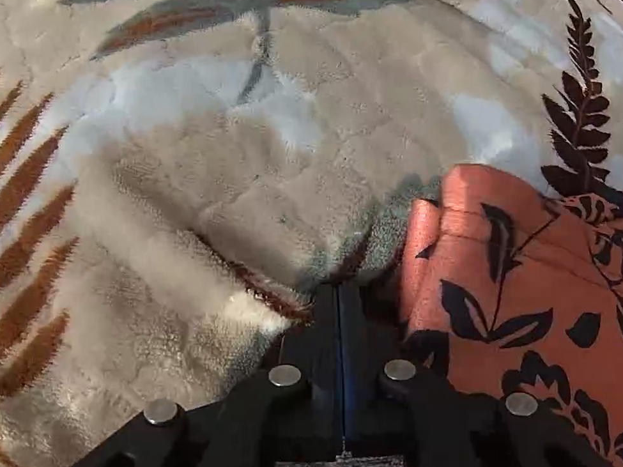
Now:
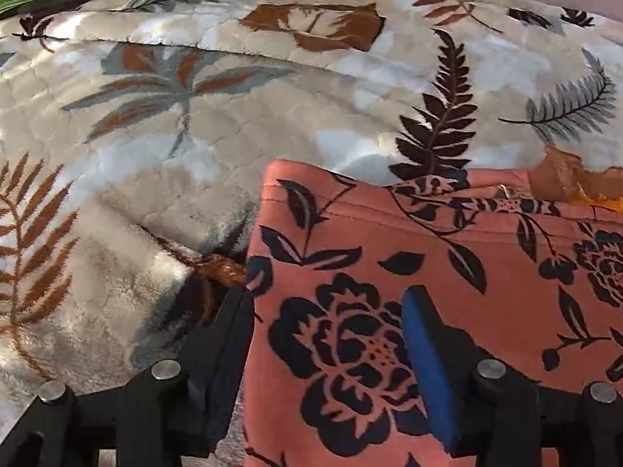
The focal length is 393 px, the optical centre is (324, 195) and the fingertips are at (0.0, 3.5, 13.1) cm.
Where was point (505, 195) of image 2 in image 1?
out of view
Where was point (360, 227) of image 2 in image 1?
[549, 275]
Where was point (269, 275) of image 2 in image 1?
[444, 359]
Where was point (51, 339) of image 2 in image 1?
[44, 432]
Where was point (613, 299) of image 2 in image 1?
out of view
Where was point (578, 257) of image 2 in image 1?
out of view
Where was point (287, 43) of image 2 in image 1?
out of view
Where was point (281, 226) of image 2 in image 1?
[471, 281]
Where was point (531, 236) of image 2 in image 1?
out of view
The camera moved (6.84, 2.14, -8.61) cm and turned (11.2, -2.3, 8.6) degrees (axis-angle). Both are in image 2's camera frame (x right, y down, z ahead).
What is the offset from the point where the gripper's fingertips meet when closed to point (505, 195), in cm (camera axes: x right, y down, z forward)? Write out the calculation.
In image 1: out of view, so can't triangulate
Depth: about 22.7 cm
Right of the camera: about 11.3 cm
Down from the camera: about 0.0 cm
Offset = (right, down, depth) - fingertips = (11.3, 0.0, 22.7) - (0.0, 3.5, 13.1) = (11.3, -3.5, 9.6) cm
Is that point where the fingertips would close? no
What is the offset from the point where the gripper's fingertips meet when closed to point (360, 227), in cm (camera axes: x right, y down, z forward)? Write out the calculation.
In image 1: (549, 275)
Lens distortion: too large to triangulate
Depth: about 19.0 cm
Right of the camera = (x - centre x) * depth / focal length = (360 - 324) * 19.0 / 393 = 1.7 cm
Down from the camera = (y - centre y) * depth / focal length = (227 - 195) * 19.0 / 393 = 1.5 cm
Offset = (right, down, depth) - fingertips = (1.7, 1.5, 19.0) - (0.0, 3.5, 13.1) = (1.7, -2.0, 5.9) cm
Is that point where the fingertips would close? no
